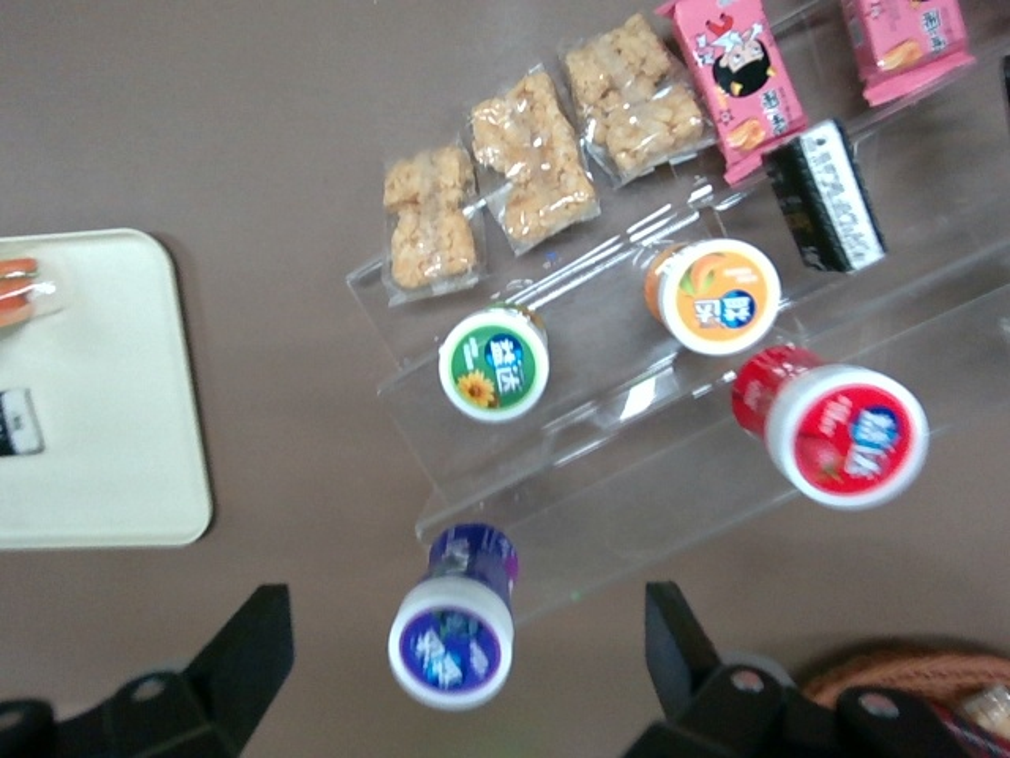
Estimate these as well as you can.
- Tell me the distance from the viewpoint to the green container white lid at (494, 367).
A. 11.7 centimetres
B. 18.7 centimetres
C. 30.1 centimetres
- C
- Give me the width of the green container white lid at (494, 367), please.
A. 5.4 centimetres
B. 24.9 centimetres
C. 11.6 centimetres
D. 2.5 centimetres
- A
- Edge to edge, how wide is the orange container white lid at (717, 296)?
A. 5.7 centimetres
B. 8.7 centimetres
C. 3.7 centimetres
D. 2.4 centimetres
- A
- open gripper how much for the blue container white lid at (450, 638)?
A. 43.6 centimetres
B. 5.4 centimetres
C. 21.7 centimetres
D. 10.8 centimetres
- B
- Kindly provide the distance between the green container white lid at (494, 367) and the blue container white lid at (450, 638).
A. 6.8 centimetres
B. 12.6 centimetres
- B
